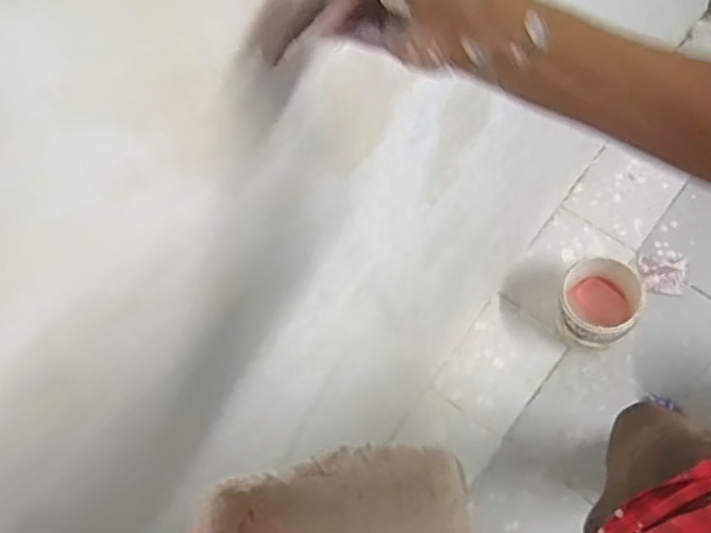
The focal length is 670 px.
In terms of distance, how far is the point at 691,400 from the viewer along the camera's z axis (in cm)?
144.2

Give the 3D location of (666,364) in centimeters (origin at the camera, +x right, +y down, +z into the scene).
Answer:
(72.4, 22.8, 147.1)

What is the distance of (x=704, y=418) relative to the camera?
4.696 ft

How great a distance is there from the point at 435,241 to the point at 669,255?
768 millimetres

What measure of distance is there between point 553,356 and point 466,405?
0.242m

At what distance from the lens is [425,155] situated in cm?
87.0

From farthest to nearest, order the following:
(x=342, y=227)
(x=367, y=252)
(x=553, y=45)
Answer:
(x=367, y=252)
(x=342, y=227)
(x=553, y=45)

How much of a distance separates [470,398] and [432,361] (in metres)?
0.127

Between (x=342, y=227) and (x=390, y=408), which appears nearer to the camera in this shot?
(x=342, y=227)

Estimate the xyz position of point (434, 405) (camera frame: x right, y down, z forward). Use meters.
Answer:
(0.186, 0.327, 1.551)

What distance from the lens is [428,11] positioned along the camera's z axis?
390mm

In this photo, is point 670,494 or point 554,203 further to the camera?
point 554,203

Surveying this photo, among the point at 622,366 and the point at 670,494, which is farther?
the point at 622,366

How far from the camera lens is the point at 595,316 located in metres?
1.553

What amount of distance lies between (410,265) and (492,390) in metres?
0.614

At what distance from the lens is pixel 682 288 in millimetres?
1548

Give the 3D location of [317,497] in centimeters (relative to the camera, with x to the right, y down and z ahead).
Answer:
(-2.8, 17.3, 50.0)

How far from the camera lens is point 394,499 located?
0.497m

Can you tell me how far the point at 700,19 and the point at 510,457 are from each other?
4.291 feet

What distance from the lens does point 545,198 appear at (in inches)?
63.93

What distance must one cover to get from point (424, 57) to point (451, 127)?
1.584ft

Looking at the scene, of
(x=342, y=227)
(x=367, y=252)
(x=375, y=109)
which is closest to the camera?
(x=375, y=109)

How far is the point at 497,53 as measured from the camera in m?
0.382
